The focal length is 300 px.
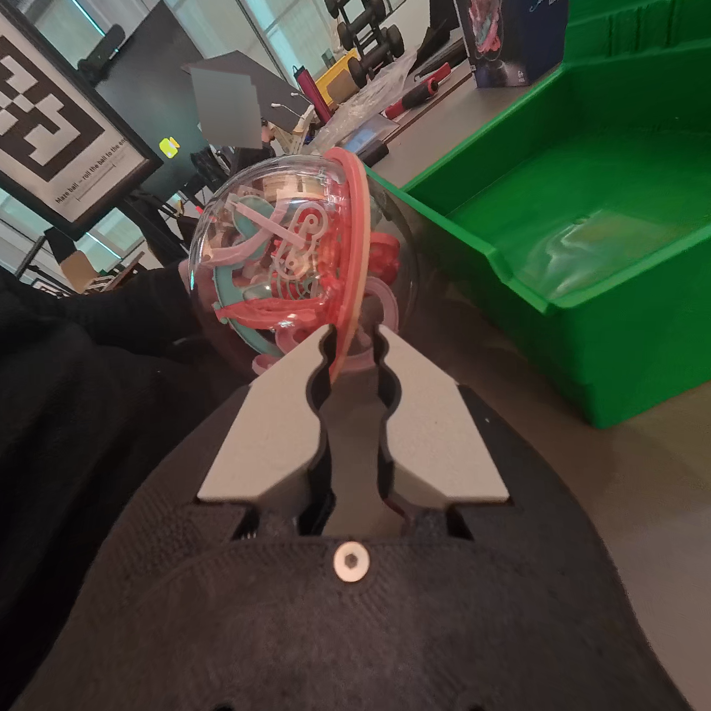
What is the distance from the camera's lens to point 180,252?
2.544ft

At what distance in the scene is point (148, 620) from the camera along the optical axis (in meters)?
0.043

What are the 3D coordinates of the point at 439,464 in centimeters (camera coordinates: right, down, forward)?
(2.0, 2.6, 7.0)

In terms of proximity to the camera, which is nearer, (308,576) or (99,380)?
(308,576)

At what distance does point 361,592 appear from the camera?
46 mm

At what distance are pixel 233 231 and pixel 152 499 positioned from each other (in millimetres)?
142

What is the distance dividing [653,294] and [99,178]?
841mm

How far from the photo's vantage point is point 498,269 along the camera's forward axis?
0.099m

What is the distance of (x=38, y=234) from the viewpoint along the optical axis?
4.274m

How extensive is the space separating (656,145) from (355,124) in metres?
0.667

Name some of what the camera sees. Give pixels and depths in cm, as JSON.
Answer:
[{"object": "green plastic bin", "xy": [577, 250], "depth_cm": 20.6}, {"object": "framed black-and-white marker board", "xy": [46, 115], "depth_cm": 52.6}]

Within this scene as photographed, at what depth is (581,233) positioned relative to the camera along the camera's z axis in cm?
21.1

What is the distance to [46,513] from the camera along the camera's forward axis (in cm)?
18.5

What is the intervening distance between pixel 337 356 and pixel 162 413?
0.239 m

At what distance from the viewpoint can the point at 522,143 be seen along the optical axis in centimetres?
29.5

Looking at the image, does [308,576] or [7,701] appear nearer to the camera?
[308,576]

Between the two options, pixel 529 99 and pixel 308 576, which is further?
pixel 529 99

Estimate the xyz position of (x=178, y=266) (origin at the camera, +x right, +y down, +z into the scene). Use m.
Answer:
(-0.229, -0.116, 0.386)
